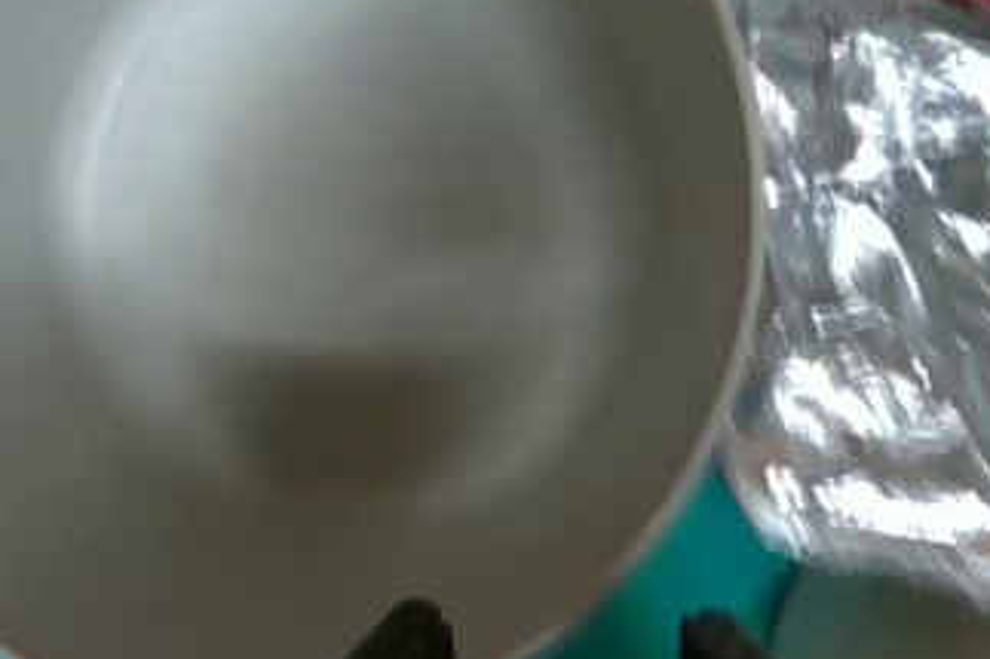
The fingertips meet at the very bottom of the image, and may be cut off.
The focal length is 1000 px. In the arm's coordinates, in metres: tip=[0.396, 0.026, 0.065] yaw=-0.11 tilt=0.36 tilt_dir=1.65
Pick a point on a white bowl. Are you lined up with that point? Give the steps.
White bowl: at (252, 228)
Where the gripper would land: (576, 544)
Error right in the image ≈ -0.055 m
Error up in the image ≈ 0.038 m
Image right, in the arm's axes = (cos(yaw), sin(yaw)) = (cos(-0.11), sin(-0.11)) = (0.994, -0.110)
Image up, in the arm's axes = (-sin(yaw), cos(yaw)) = (0.110, 0.994)
Move = error right × image right + error up × image up = -0.055 × (0.994, -0.110) + 0.038 × (0.110, 0.994) = (-0.050, 0.044) m
Goal = tip + move = (0.396, 0.026) + (-0.050, 0.044) = (0.346, 0.070) m
Length of the move = √((-0.050)² + 0.044²) = 0.067 m
Lined up (within 0.02 m)? 0.067 ≥ 0.02, so no
